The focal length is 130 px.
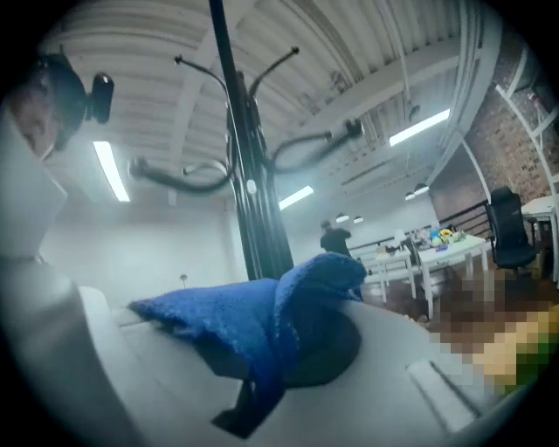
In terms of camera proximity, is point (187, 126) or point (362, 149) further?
point (362, 149)

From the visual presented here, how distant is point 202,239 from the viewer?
2.811 m

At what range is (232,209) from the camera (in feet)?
11.466

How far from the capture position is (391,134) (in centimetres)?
207.7

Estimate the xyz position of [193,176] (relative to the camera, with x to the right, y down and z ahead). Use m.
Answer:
(-1.794, -0.881, 2.300)

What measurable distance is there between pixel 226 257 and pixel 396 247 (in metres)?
3.710

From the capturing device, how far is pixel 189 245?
8.462 feet

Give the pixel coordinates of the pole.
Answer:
[248,175]

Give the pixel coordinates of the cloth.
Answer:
[263,300]

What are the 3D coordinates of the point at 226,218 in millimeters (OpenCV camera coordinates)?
(-1500, -42, 3401)

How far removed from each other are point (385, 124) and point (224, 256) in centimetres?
457.4

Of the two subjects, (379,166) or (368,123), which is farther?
(379,166)

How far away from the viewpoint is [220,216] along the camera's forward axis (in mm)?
3291

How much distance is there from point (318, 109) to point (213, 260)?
141.45 inches

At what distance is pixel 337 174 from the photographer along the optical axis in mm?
3454

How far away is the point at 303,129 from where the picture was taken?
1814mm

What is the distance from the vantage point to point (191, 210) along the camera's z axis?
2.785 m

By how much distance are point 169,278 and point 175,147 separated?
8.087ft

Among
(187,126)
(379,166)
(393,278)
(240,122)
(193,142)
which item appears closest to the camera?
(240,122)
